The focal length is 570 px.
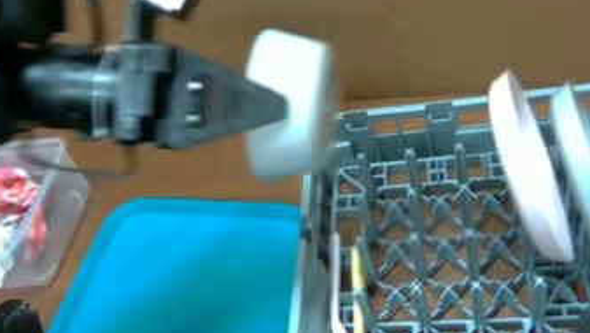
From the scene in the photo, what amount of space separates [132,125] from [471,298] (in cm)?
39.8

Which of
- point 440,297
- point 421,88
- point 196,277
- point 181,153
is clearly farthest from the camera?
point 181,153

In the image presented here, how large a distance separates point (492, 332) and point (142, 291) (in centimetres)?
40.7

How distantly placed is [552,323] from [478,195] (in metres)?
0.16

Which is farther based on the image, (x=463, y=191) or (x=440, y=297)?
(x=463, y=191)

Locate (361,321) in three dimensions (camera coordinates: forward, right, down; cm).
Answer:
(57.4, 6.6, 15.2)

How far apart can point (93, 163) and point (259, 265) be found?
35.9 cm

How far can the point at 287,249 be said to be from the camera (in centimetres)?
68.9

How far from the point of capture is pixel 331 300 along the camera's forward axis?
0.60 meters

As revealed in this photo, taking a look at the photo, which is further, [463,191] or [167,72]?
[463,191]

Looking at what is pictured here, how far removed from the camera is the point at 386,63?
0.75m

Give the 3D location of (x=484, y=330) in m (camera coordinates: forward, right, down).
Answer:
(0.553, 0.182, 0.156)

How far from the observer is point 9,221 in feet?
2.64

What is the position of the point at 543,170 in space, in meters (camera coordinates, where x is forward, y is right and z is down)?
(0.469, 0.207, 0.003)

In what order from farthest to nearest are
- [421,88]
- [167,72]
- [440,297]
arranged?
[421,88]
[440,297]
[167,72]

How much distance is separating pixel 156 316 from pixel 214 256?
95 millimetres

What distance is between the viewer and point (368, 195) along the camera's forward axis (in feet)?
2.21

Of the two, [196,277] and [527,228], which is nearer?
[527,228]

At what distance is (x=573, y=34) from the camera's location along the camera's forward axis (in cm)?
65.7

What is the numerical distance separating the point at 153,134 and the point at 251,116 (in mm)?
65

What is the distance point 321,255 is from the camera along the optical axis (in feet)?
2.01

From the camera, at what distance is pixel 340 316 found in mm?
600

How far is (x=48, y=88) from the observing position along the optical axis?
1.195 ft
